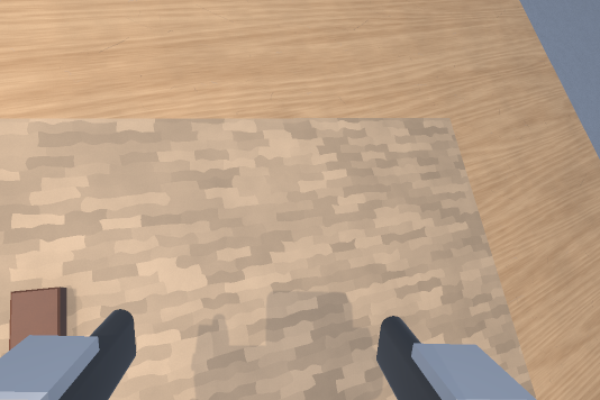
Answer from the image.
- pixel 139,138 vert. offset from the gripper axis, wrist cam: 7 centimetres up.
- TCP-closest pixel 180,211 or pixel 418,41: Pixel 180,211.
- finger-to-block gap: 16 centimetres.
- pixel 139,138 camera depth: 26 centimetres.
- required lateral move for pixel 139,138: Left.
